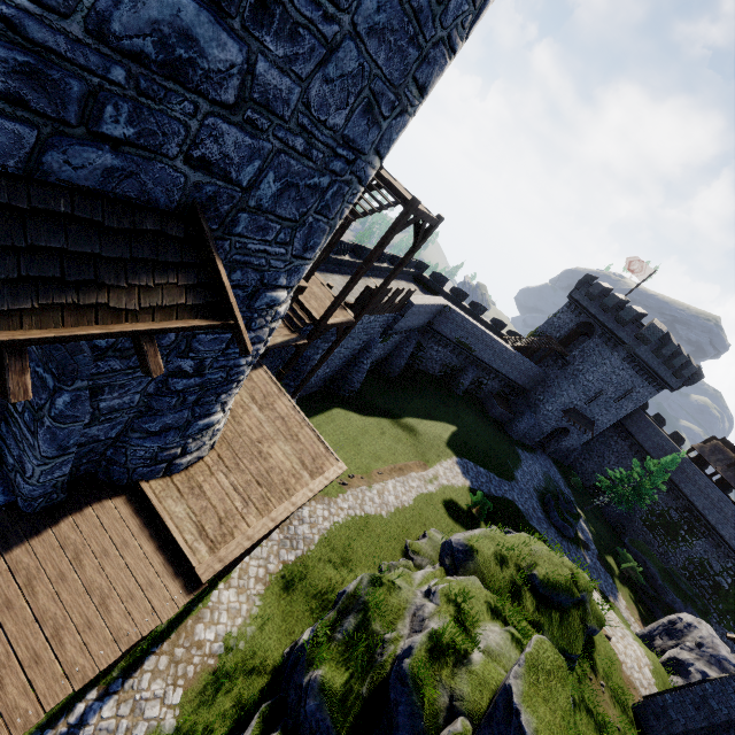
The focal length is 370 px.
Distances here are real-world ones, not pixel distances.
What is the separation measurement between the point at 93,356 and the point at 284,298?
293 centimetres

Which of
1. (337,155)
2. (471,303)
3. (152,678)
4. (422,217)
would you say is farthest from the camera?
(471,303)

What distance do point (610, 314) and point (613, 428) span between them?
17060mm

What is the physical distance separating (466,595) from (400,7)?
13.6 metres

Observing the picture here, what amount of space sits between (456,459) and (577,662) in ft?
49.2

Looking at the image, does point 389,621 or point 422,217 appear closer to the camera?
point 389,621

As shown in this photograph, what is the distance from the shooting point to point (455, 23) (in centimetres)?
448

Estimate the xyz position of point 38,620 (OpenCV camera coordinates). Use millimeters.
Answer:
(-4648, 3577, 5191)

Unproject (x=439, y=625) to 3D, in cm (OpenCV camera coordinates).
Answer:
(199, 714, 1018)

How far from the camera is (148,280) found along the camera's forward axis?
12.4ft

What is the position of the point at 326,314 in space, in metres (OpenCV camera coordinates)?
(-1.66, -2.17, 14.95)

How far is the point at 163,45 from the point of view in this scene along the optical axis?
2.73 m

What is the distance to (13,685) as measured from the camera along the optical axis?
4.68 meters

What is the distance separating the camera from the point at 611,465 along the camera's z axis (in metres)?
44.9

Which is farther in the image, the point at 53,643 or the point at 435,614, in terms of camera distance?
the point at 435,614

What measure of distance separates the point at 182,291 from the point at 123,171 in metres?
1.27

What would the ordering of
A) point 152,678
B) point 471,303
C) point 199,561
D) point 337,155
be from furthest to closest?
point 471,303, point 152,678, point 199,561, point 337,155

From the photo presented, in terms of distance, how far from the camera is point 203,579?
6.68 m

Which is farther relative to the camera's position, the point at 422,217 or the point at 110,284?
the point at 422,217

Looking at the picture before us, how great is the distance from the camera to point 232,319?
4840 mm

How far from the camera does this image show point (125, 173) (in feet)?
10.6

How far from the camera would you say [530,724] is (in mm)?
7172

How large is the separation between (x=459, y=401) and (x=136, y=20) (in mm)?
37393
